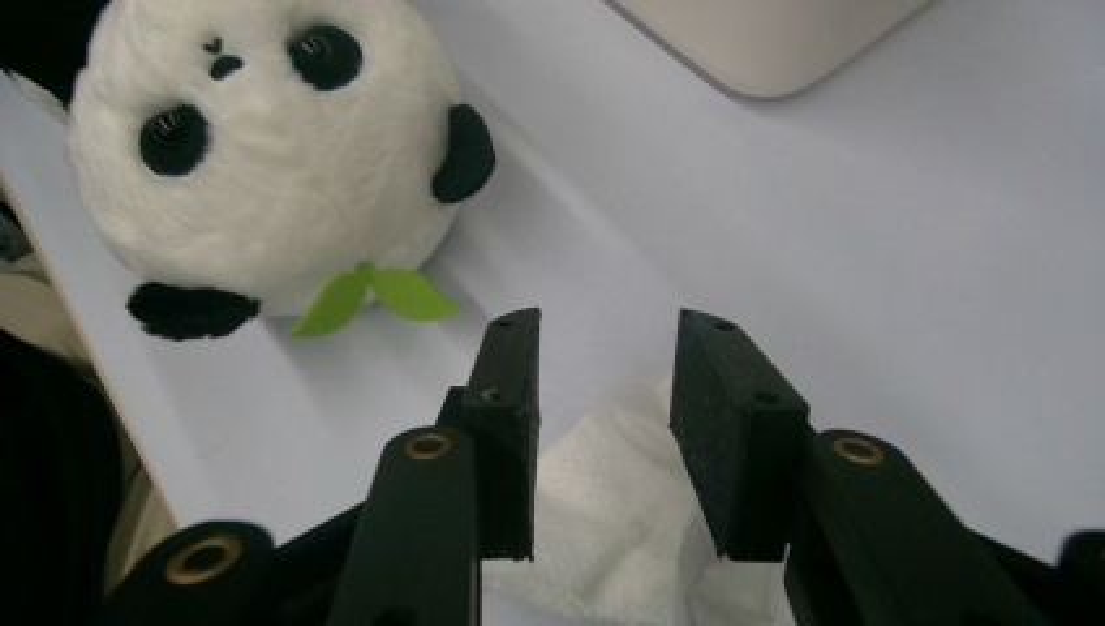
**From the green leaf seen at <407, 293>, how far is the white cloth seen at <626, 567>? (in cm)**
12.1 centimetres

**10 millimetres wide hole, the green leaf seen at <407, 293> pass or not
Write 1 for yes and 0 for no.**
0

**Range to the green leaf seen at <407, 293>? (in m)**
0.203 metres

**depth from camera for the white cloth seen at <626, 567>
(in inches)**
7.5 inches

